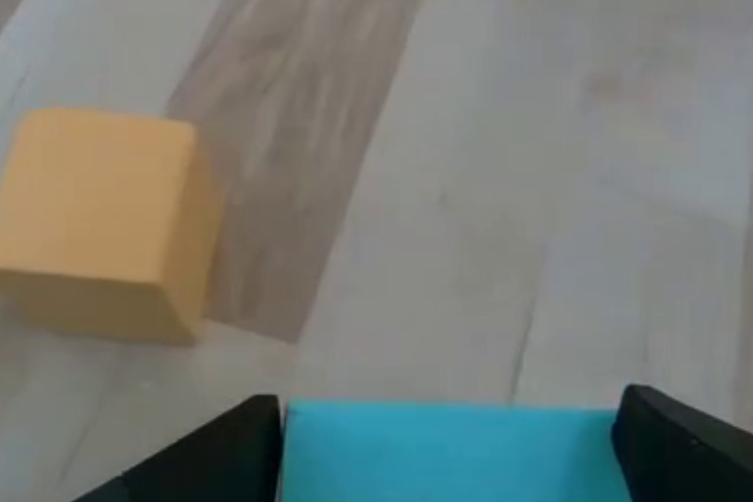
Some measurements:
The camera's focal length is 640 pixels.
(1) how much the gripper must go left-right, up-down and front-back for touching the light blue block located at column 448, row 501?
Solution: Left by 2 mm, then down by 6 mm, then back by 13 mm.
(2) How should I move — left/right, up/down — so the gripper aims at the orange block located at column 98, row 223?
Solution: Left by 54 mm, then up by 35 mm.
